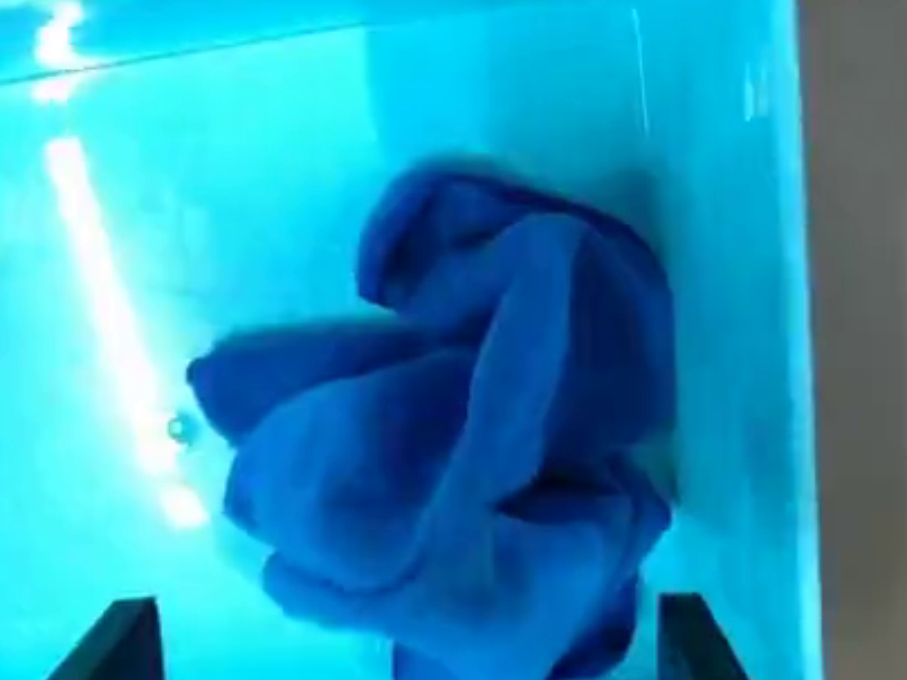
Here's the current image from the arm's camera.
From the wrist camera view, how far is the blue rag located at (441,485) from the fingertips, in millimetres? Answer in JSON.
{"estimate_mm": 57}
